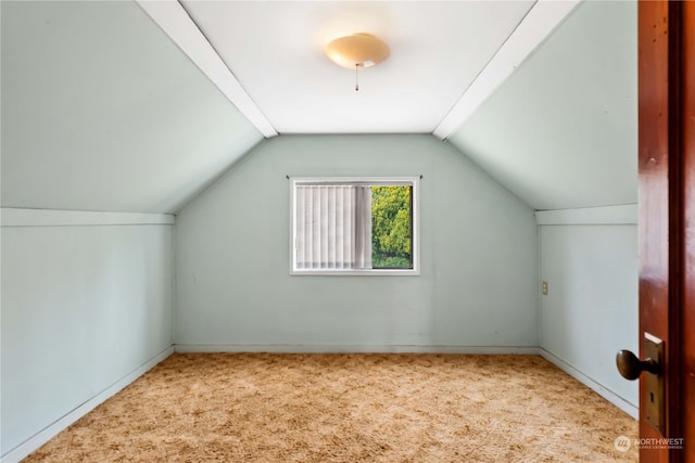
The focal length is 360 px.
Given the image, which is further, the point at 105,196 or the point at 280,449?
the point at 105,196

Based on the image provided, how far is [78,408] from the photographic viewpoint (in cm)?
229

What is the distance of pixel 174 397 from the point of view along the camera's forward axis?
8.47 feet

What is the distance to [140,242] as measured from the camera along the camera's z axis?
301cm

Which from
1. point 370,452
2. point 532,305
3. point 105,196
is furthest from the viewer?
point 532,305

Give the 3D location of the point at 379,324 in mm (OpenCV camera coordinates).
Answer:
(311, 906, 3512)

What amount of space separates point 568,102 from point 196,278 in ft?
10.8

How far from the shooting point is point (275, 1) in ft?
4.97

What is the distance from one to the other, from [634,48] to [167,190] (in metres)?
3.02

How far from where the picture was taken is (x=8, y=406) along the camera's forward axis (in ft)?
5.97

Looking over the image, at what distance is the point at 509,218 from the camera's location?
349cm

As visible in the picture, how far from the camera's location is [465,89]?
2402mm

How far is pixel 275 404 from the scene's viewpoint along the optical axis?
247 centimetres

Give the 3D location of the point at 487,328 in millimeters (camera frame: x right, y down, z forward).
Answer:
(1338, 927, 3473)

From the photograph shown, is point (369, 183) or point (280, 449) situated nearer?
point (280, 449)

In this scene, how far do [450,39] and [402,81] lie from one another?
51 centimetres

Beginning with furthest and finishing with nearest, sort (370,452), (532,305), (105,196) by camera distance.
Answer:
1. (532,305)
2. (105,196)
3. (370,452)

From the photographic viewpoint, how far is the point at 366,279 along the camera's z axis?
3.54m

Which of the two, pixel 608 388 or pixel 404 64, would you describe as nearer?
pixel 404 64

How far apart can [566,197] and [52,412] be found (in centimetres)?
370

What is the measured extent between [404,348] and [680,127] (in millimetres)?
3159

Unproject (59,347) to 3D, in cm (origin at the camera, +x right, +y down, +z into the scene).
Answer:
(-172, 69, 216)

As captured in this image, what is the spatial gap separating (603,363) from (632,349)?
345 millimetres
